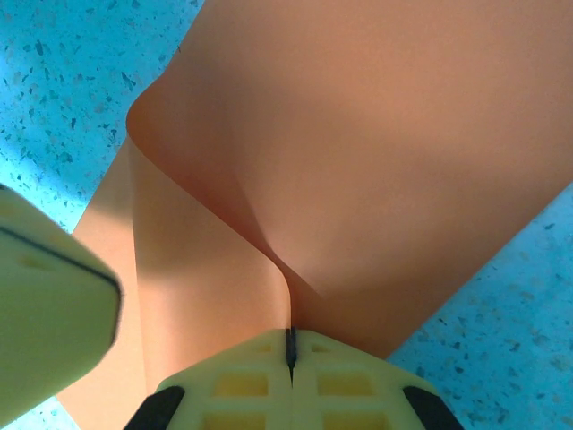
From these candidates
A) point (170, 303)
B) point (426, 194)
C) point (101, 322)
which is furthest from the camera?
point (170, 303)

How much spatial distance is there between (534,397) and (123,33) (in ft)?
0.480

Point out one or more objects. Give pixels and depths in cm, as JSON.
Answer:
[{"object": "paper", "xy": [358, 134], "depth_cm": 8.6}]

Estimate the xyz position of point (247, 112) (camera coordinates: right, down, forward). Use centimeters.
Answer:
(-1.1, -2.9, 9.5)

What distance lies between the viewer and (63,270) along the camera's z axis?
56mm

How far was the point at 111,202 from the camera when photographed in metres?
0.113

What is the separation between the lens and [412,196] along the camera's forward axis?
0.271 feet

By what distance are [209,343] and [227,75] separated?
77mm

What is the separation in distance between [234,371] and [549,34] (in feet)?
0.308

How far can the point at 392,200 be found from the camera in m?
0.084

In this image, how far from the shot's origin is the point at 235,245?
0.323 ft

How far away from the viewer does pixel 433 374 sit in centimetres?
8.4

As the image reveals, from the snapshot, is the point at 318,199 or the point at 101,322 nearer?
the point at 101,322

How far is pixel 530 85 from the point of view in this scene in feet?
0.241

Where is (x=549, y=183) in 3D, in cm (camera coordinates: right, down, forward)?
(5.5, -0.8, 7.3)

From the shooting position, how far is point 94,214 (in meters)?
0.116

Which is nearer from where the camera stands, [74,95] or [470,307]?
[470,307]

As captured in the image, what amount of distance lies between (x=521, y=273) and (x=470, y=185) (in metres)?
0.022
